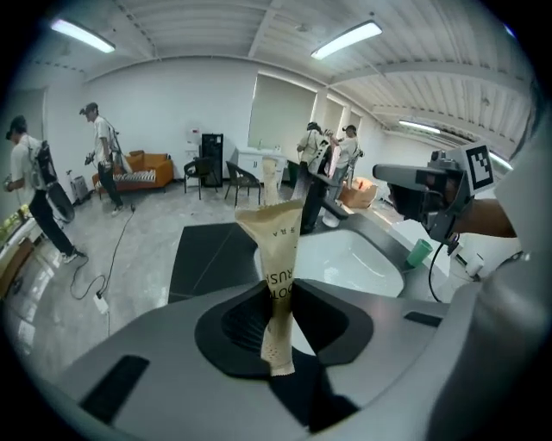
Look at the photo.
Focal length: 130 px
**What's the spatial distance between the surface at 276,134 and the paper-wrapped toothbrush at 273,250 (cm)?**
Approximately 329.5 centimetres.

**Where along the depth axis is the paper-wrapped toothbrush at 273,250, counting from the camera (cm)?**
9.2 centimetres, roughly.

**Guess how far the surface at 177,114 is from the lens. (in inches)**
The surface at 177,114 sits about 66.3 inches away.

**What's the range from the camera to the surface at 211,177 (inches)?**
91.1 inches or so.

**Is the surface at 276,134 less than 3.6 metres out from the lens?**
yep

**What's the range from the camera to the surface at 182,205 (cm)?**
The depth is 169.9 centimetres.

